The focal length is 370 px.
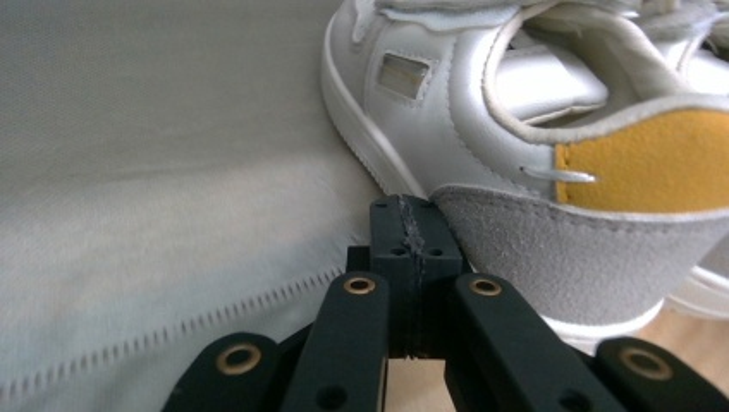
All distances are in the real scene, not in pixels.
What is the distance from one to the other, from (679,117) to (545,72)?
0.118 ft

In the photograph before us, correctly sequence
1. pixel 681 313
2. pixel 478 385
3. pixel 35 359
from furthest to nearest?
pixel 681 313 > pixel 35 359 > pixel 478 385

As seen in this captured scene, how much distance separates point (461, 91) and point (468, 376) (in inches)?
2.44

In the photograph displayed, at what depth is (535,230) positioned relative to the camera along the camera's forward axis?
0.08m

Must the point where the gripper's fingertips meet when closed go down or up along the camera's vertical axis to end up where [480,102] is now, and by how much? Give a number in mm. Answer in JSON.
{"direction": "up", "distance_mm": 31}

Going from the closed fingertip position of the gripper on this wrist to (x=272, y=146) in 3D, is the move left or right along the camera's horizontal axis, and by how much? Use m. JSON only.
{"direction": "left", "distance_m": 0.043}

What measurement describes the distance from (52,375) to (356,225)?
87mm

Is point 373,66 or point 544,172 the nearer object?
point 544,172

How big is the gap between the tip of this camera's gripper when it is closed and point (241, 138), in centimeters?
6.6

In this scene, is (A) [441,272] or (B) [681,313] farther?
(B) [681,313]

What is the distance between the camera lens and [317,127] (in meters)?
0.14

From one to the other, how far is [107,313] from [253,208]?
0.158 feet

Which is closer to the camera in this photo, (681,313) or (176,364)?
(176,364)

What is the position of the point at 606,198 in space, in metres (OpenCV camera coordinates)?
(0.055, -0.002, 0.085)

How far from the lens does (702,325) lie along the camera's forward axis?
137mm

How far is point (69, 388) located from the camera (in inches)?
3.38

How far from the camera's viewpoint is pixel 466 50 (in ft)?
0.28

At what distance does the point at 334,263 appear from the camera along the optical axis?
11.7 centimetres

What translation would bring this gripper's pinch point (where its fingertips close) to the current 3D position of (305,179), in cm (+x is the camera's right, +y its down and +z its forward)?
(-3.0, -1.7, 1.7)

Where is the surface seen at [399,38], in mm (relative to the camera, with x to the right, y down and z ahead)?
(9, -43, 96)

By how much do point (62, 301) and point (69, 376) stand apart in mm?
20

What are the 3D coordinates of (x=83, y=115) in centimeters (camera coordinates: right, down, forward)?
(-9.5, -3.1, 12.4)

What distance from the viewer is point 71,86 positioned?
0.13m

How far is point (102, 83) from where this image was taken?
5.22 inches

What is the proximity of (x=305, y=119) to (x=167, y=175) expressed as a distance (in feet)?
0.17

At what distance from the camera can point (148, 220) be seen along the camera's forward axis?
111 mm

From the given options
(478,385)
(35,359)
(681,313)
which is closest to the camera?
(478,385)
